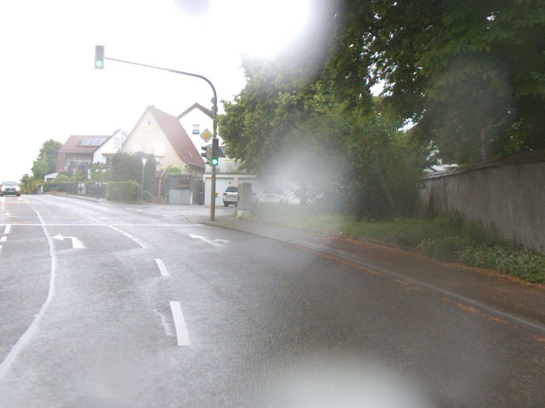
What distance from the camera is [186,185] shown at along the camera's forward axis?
6119 cm

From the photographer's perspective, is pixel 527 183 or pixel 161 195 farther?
pixel 161 195

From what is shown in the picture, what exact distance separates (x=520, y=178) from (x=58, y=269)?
1034 centimetres

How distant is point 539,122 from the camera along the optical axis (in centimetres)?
1890

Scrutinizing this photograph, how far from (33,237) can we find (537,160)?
1305cm

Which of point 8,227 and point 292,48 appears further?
point 8,227

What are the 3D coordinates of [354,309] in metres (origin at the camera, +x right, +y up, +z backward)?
(1.03, -1.27, -9.77)

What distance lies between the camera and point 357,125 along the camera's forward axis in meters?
26.8

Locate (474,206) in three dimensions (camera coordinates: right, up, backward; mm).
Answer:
(5673, -78, -21715)

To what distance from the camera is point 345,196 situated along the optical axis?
2614 cm

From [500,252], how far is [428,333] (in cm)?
661

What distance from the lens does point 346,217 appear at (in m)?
26.8

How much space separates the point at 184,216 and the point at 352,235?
1375cm

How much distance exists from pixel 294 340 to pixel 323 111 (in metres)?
27.9

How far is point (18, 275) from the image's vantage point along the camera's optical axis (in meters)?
12.7

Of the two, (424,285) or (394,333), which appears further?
(424,285)

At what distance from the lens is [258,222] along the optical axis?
28.0m

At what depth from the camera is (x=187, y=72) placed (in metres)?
32.5

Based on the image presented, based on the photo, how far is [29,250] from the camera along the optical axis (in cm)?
1709

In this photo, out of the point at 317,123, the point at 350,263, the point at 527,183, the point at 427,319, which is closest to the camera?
the point at 427,319

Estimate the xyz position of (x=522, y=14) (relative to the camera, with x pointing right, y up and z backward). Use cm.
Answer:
(370, 269, -1144)

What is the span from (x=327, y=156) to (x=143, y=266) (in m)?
13.1

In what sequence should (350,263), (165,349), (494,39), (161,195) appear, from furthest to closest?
(161,195), (350,263), (494,39), (165,349)
